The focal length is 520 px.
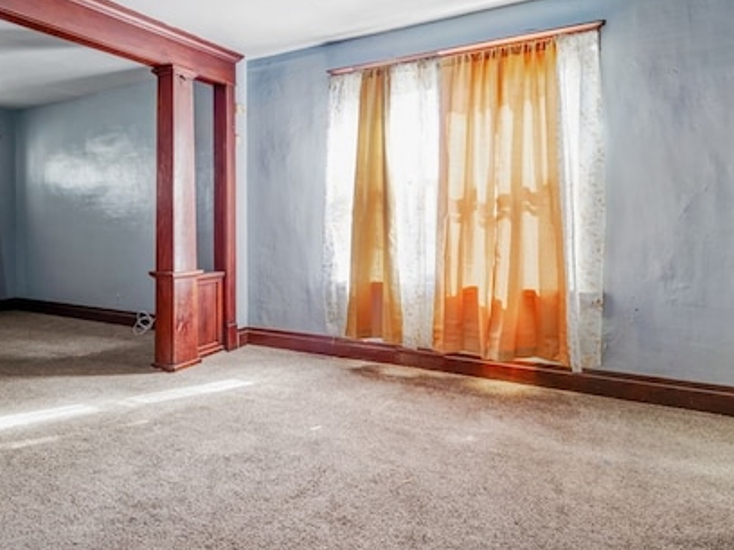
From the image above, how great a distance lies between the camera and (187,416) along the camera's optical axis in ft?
10.1

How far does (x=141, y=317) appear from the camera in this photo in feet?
18.6

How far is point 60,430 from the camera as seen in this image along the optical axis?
286 centimetres

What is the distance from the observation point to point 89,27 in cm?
326

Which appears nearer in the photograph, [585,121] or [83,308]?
[585,121]

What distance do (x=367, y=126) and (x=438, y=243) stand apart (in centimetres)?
107

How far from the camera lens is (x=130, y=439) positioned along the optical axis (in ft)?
9.00

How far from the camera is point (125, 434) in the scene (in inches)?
111

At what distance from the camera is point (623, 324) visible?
10.8ft

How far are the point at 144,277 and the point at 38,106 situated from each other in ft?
9.29

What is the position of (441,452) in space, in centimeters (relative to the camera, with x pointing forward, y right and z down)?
(258, 35, 84)

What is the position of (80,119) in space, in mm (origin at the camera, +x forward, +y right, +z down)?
(6072, -3431, -1870)

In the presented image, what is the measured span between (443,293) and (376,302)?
601 mm

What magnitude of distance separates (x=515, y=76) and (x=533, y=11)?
0.45 metres

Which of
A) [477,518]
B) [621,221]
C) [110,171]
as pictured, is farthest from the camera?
[110,171]

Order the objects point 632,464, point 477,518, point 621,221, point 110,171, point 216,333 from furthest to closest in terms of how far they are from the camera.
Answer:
point 110,171 → point 216,333 → point 621,221 → point 632,464 → point 477,518

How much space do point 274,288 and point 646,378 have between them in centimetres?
292

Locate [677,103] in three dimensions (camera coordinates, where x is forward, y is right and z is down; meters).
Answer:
(3.01, 1.82, -1.01)

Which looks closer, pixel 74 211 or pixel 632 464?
pixel 632 464

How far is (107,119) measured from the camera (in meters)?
5.84

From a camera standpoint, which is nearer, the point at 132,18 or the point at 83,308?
the point at 132,18

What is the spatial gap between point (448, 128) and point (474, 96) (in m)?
0.28

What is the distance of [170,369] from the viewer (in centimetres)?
401
